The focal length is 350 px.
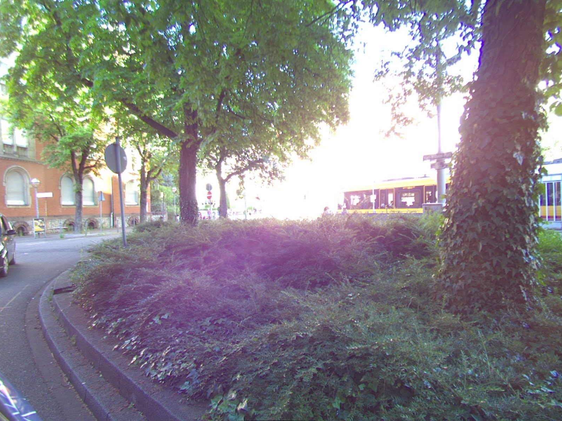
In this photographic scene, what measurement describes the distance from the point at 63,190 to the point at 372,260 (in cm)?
3002

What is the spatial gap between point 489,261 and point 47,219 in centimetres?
3051

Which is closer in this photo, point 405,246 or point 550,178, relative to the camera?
point 550,178

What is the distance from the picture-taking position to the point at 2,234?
9.01 m

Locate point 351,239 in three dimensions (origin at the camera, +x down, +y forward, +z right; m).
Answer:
(0.45, 5.67, 1.13)

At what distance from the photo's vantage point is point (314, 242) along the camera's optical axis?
5.10m

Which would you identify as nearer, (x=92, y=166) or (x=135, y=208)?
(x=92, y=166)

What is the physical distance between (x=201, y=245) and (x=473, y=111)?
3824 mm

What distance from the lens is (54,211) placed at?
88.9 feet

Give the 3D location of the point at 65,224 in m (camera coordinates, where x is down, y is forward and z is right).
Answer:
(1.10, 27.95, -17.23)

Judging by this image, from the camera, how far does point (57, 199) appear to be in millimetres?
27411

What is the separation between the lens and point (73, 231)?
25.3 m

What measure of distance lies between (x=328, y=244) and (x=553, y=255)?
2715mm

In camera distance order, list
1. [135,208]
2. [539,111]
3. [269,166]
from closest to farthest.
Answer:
[539,111] → [269,166] → [135,208]

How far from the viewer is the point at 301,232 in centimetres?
548

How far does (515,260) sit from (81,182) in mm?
28228

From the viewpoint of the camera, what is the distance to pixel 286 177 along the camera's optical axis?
24428mm

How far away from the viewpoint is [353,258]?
16.5 feet

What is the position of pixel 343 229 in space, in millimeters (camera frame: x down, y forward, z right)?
(330, 6210, 1109)

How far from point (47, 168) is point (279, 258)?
27705 mm

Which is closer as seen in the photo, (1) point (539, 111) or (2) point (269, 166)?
(1) point (539, 111)

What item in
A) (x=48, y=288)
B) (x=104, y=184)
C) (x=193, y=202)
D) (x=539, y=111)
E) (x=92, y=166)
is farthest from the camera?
(x=104, y=184)

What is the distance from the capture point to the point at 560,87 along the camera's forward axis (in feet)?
10.9
